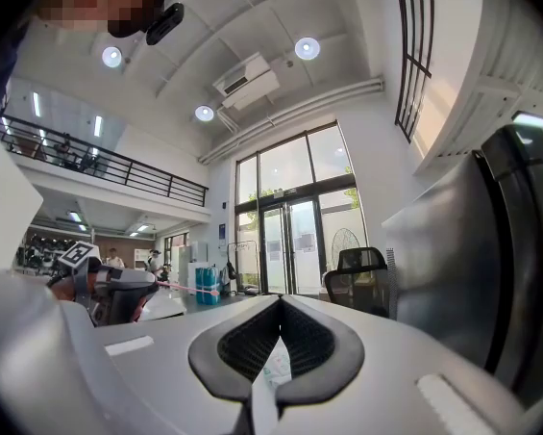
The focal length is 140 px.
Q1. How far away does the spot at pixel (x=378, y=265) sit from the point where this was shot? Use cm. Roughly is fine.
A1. 82

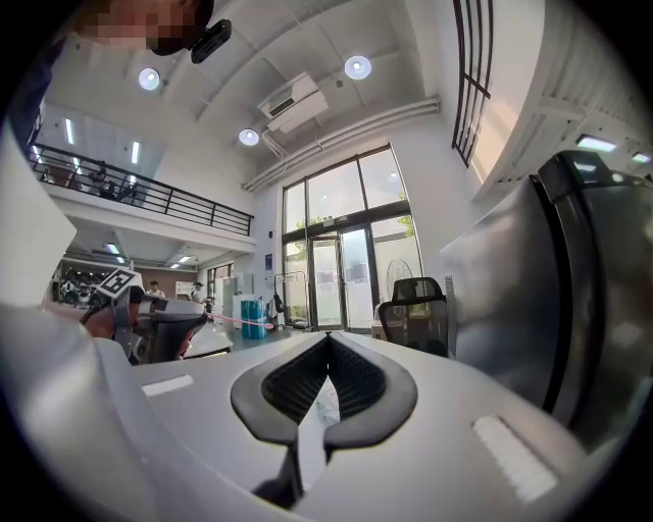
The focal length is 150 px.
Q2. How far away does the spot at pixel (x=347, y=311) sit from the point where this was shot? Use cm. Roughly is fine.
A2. 334

